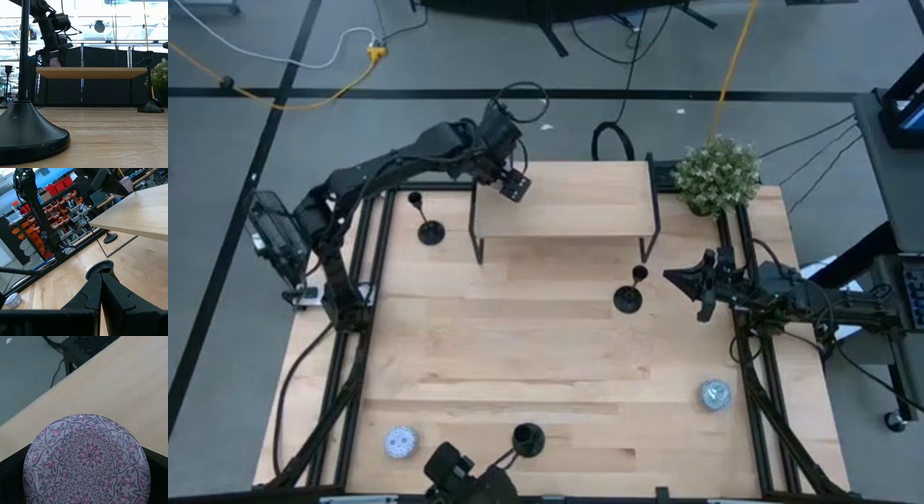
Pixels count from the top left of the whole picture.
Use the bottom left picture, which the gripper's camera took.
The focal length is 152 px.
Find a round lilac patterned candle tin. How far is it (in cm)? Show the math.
Location: (87, 459)
Endpoints: (25, 458), (146, 458)
Apparent span = 146 - 25 = 121 px
Real span ≈ 5.8 cm
Depth = focal length * real span / apparent span = 152 * 5.8 / 121 = 7.3 cm
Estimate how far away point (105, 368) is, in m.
0.13
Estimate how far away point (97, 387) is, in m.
0.13
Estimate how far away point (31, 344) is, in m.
1.23
